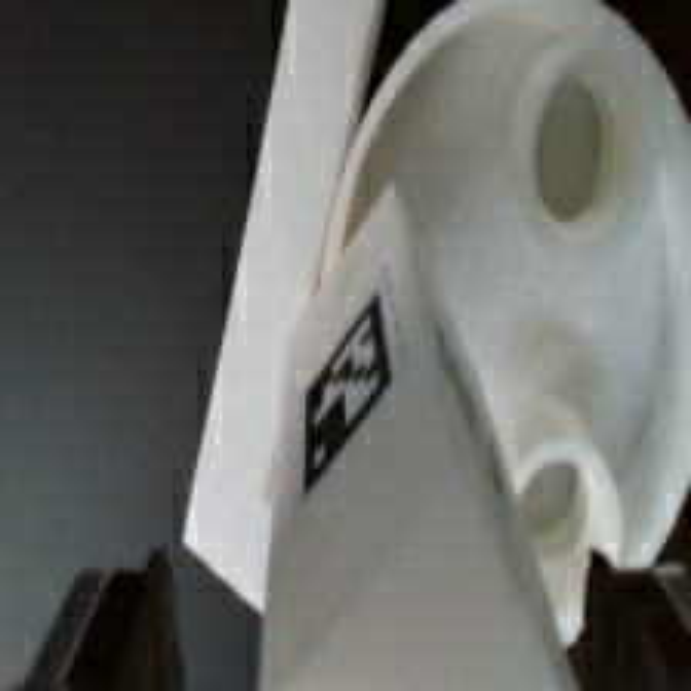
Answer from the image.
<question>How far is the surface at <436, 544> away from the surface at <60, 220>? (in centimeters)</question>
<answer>16.1 centimeters.</answer>
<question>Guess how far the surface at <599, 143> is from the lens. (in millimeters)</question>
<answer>140 millimeters.</answer>
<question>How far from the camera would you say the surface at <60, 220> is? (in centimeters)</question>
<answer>17.0 centimeters.</answer>
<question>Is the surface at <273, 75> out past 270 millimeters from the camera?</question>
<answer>No.</answer>
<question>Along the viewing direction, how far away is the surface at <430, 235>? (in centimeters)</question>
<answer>14.9 centimeters.</answer>
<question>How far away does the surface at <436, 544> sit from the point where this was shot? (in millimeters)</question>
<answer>62 millimeters.</answer>
